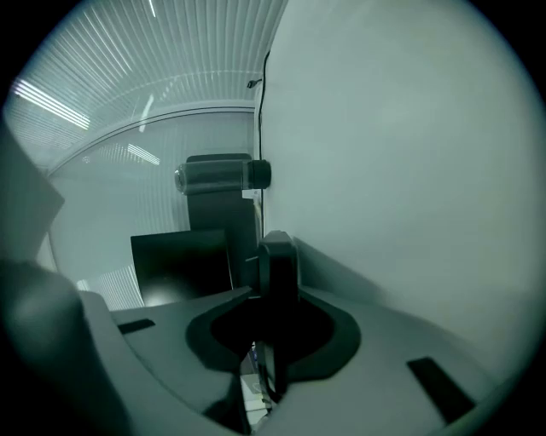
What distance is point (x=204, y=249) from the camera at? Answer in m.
Approx. 0.351 metres.
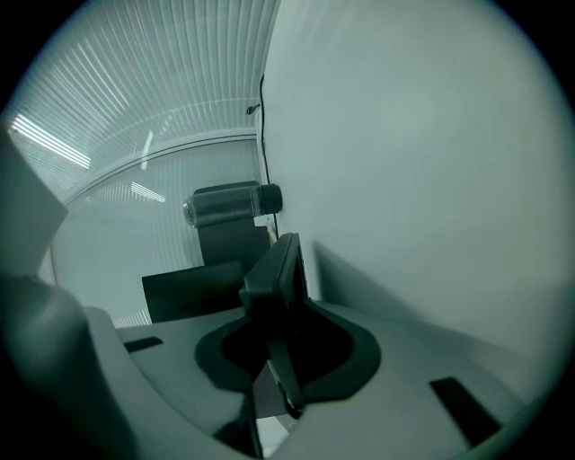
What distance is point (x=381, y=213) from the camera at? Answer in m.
Approx. 0.081 metres.
